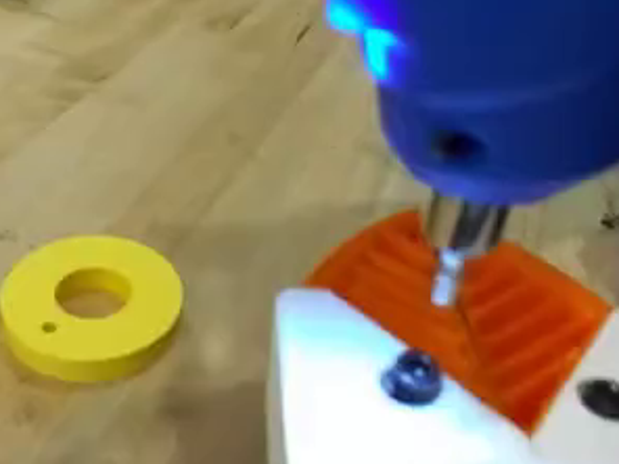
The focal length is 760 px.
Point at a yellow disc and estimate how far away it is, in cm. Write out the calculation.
Location: (72, 348)
Edge pixels: (1, 309), (178, 309)
Span in the image = 178 - 1 = 177 px
Real span ≈ 8.4 cm
Distance = focal length · real span / span in the image = 760 · 8.4 / 177 = 36.1 cm
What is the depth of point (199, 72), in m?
0.612
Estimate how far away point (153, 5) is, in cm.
71.3
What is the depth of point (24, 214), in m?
0.445
